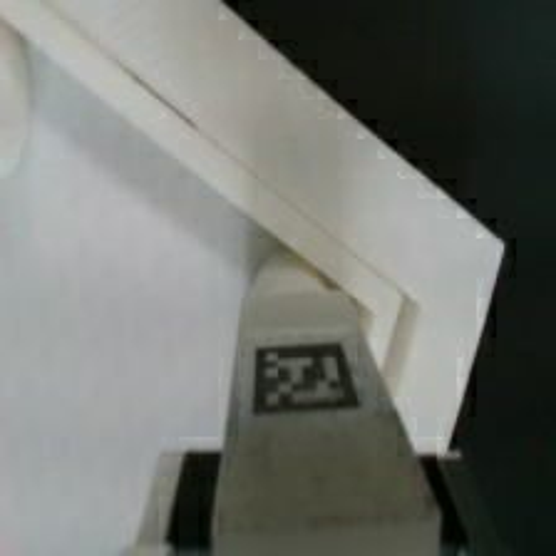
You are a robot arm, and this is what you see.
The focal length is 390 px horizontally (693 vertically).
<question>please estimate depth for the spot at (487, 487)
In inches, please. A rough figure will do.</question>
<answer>6</answer>
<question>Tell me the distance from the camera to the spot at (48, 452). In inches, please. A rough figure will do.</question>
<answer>6</answer>
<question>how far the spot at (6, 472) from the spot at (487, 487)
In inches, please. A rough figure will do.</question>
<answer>7</answer>
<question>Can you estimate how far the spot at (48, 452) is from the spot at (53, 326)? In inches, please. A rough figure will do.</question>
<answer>1</answer>
